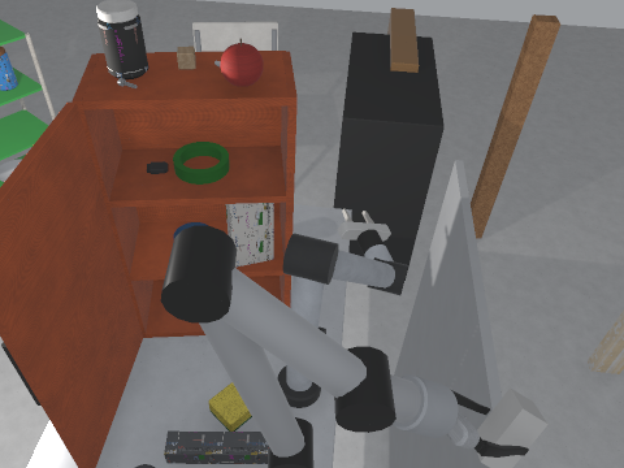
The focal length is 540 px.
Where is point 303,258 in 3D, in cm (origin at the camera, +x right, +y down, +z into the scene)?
(-1.4, 3.8, 85.9)

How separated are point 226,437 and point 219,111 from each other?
1.981 feet

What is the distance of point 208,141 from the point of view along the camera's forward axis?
41.09 inches

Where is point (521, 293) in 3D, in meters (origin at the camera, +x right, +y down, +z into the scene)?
(0.993, 0.282, 2.614)

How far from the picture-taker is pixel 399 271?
117.4cm

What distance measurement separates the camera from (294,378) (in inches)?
41.05

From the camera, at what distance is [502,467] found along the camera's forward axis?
29.51 inches

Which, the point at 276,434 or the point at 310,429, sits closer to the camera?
the point at 276,434

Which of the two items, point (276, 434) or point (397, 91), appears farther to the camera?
point (397, 91)

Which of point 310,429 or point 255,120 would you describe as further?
point 255,120

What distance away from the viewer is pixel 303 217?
1512 millimetres

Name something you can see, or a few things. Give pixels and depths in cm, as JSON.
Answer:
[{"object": "box", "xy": [511, 428], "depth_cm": 73.9}]

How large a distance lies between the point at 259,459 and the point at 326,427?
5.98 inches

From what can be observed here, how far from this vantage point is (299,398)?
41.64 inches

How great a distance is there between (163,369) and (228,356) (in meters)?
0.59

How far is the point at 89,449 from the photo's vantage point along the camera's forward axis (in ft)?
3.04

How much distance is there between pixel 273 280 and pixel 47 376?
634 millimetres

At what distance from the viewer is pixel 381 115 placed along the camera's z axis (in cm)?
210.1
